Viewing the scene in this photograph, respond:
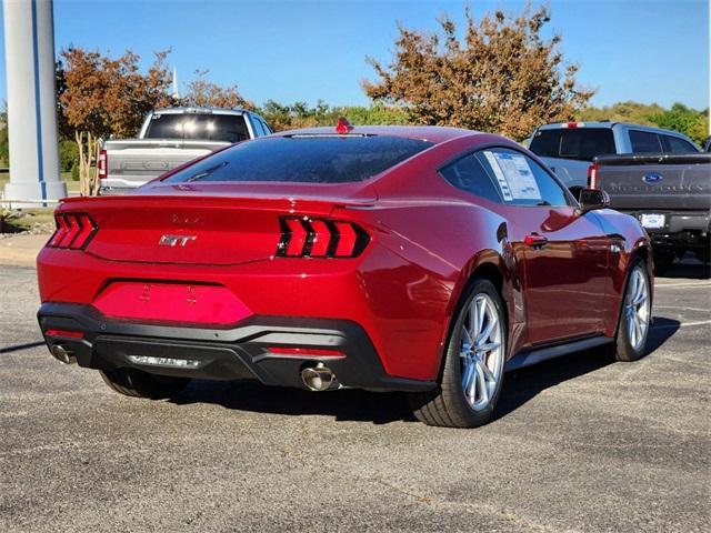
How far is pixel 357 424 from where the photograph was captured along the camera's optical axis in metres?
5.18

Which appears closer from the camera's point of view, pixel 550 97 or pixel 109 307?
pixel 109 307

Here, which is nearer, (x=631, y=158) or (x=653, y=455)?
(x=653, y=455)

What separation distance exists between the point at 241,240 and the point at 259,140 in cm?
165

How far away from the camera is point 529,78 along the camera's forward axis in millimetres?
31953

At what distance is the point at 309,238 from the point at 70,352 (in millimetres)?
1348

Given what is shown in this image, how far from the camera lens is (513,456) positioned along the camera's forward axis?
4.60m

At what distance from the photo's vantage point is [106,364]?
4.82m

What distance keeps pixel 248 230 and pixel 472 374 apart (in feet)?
4.69

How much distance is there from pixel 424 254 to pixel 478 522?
1.38 metres

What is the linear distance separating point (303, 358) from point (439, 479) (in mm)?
749

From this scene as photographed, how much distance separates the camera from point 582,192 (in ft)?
22.2

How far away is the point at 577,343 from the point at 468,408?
1.66 m

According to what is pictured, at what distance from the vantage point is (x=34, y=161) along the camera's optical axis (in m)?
29.8

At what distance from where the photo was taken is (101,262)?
4.75 meters

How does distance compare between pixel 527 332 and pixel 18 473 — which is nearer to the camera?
pixel 18 473

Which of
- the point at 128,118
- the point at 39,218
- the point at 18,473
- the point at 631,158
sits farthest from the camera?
the point at 128,118

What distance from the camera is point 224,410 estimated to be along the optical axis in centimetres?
548

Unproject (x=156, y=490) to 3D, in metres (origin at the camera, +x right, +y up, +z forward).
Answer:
(-0.78, -0.87, 4.02)

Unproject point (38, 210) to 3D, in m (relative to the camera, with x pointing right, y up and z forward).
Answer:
(-8.07, 1.43, 26.30)

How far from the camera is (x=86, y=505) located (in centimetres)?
383

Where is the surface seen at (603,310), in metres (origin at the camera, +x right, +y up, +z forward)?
(1.63, -0.29, 6.79)

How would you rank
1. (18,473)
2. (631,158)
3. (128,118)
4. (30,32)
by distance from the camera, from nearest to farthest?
(18,473), (631,158), (30,32), (128,118)
